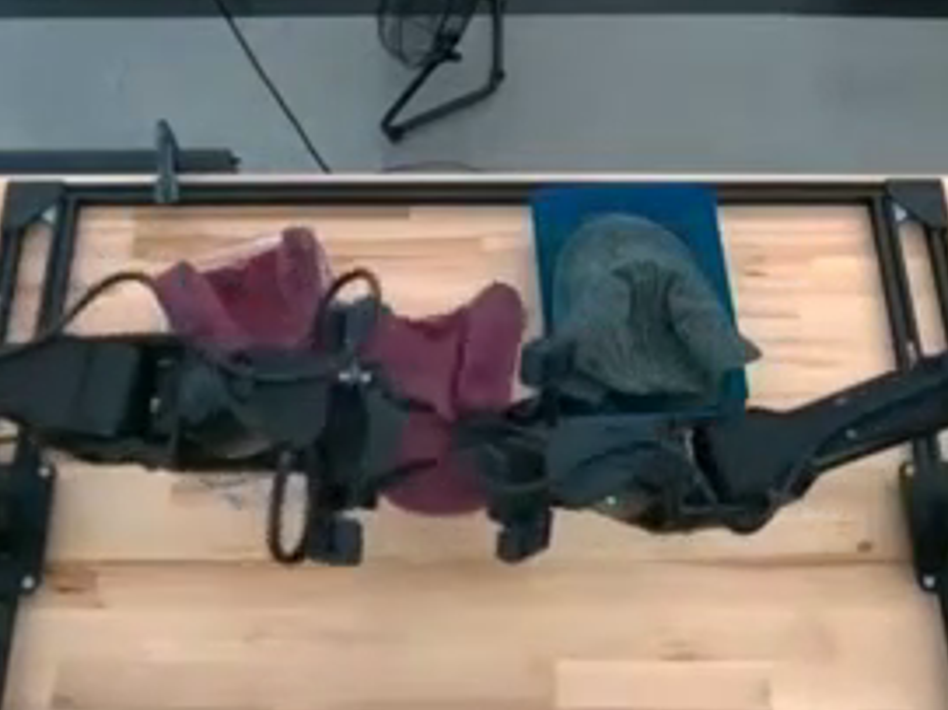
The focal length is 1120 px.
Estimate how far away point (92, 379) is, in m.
0.675
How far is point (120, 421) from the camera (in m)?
0.671
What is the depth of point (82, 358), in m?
0.679
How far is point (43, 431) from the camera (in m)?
0.670
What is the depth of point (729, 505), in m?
0.774
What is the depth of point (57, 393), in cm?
66.8
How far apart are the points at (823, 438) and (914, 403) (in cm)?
6.3
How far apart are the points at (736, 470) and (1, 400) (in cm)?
47.7
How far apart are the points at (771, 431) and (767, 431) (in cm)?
0.2
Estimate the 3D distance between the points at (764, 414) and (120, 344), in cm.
42.8
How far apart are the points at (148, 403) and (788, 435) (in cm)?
42.1
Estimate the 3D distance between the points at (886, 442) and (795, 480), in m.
0.067
